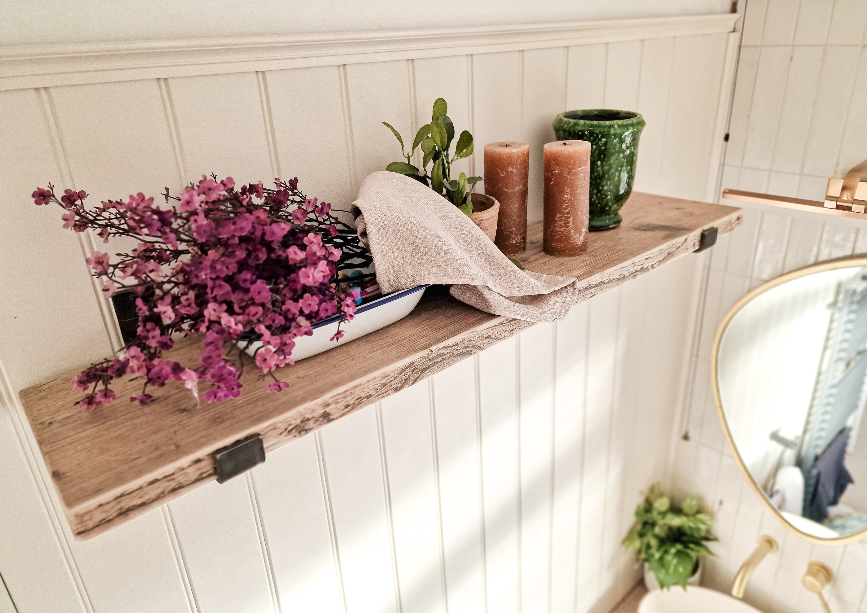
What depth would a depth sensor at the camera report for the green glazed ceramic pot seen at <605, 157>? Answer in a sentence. The z-distance from the camera to the green glazed ceramic pot seen at <605, 157> is 1.030 m.
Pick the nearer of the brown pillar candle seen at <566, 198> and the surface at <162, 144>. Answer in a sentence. In this photo, of the brown pillar candle seen at <566, 198> and the surface at <162, 144>, the one closer to the camera is the surface at <162, 144>.
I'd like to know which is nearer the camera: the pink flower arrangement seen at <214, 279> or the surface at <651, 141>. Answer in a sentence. Between the surface at <651, 141> and the pink flower arrangement seen at <214, 279>, the nearer to the camera turns out to be the pink flower arrangement seen at <214, 279>.
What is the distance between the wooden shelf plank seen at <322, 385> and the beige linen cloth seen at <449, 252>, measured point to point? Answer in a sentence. distance from the wooden shelf plank seen at <322, 385> to the beige linen cloth seen at <449, 252> is roughly 0.202 m
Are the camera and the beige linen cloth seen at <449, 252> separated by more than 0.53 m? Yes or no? yes
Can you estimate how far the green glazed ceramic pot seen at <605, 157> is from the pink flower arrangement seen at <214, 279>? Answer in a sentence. The actual distance between the pink flower arrangement seen at <214, 279> and the green glazed ceramic pot seen at <605, 157> is close to 0.608 m.
